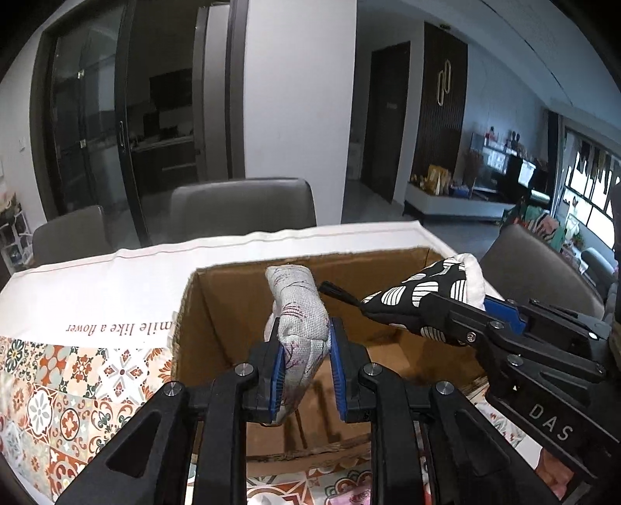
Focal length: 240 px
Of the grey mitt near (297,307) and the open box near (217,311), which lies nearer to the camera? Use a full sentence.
Of the grey mitt near (297,307) and the open box near (217,311), nearest the camera position is the grey mitt.

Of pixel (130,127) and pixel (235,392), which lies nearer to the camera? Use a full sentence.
Of pixel (130,127) and pixel (235,392), nearest the camera position is pixel (235,392).

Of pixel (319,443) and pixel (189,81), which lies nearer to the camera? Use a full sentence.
Of pixel (319,443) and pixel (189,81), nearest the camera position is pixel (319,443).

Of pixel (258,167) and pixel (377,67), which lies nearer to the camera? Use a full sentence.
Of pixel (258,167) and pixel (377,67), nearest the camera position is pixel (258,167).

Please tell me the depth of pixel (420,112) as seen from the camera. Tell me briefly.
In camera coordinates, pixel (420,112) has a depth of 1834 mm.

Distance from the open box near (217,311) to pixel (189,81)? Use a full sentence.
The vector from pixel (189,81) to the open box near (217,311) has a length of 3427 mm.

